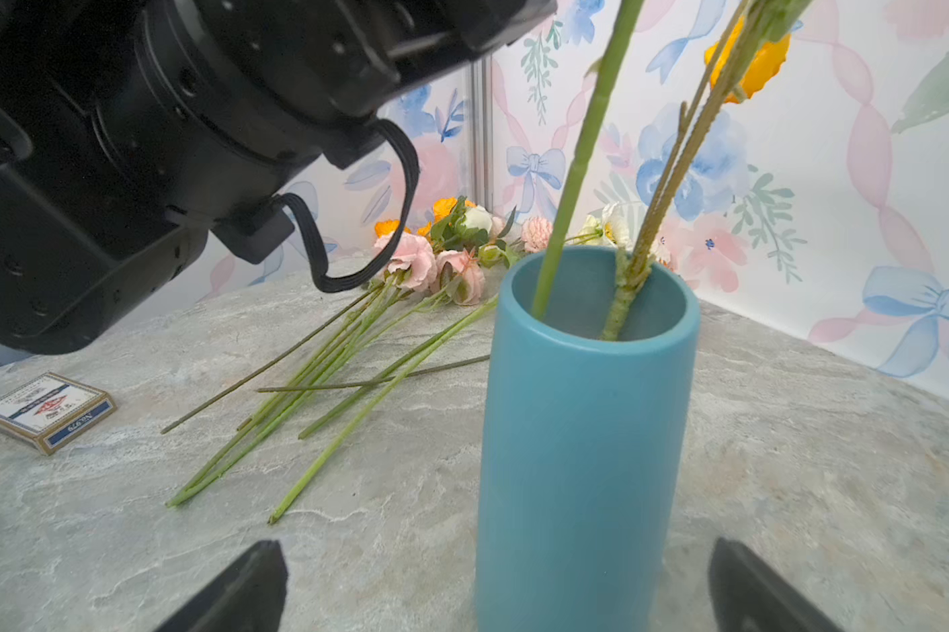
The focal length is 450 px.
hand lateral shift for the blue vase @ 578,463 - right by 2.9 cm
estimated depth of the blue vase @ 578,463 - 15.5 cm
